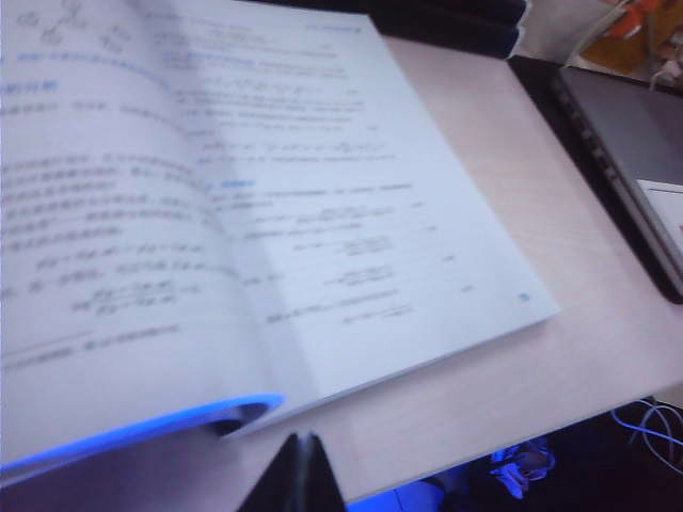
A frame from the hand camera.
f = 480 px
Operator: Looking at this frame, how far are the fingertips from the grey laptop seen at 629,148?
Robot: The distance separating the grey laptop seen at 629,148 from the fingertips is 0.407m.
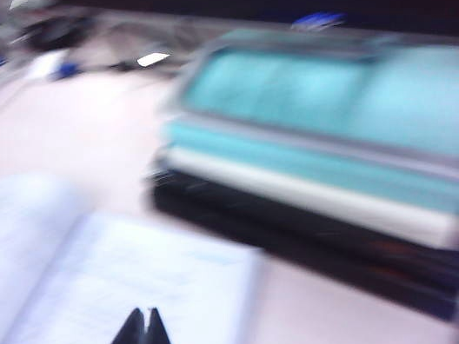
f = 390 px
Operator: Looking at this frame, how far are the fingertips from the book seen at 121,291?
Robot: The distance separating the book seen at 121,291 from the fingertips is 0.281m.
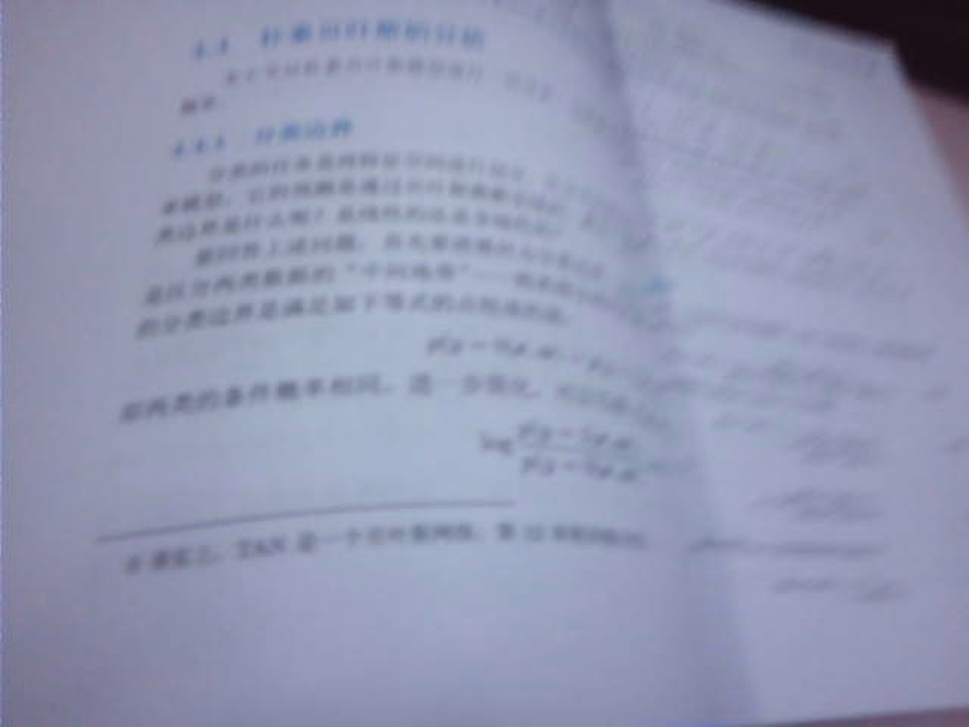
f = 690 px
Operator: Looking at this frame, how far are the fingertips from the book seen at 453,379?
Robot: The distance separating the book seen at 453,379 from the fingertips is 0.036m.
